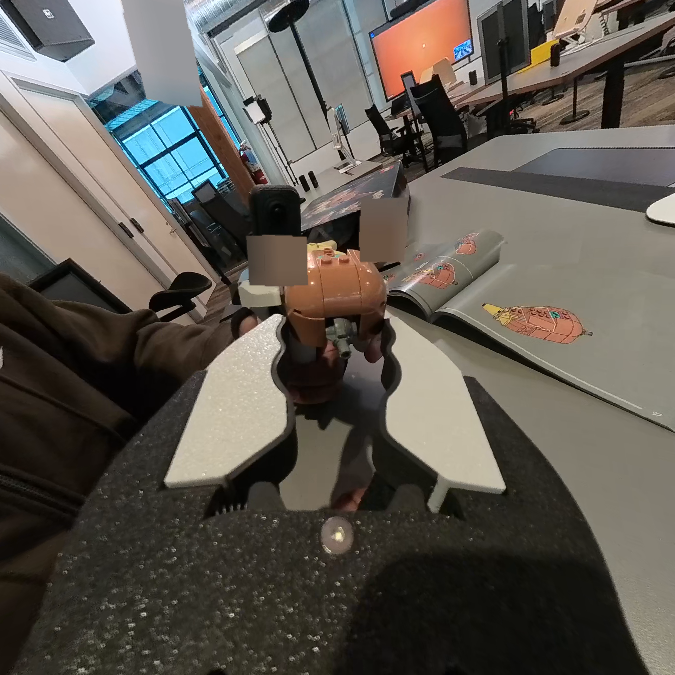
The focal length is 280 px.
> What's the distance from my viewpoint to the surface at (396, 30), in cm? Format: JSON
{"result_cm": 427.8}
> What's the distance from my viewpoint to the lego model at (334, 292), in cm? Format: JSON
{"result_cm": 11.9}
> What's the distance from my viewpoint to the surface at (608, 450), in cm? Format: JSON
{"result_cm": 15.8}
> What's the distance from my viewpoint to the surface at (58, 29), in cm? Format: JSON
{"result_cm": 270.4}
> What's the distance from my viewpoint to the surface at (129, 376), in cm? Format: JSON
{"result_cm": 33.6}
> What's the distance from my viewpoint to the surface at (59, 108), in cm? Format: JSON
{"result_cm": 276.6}
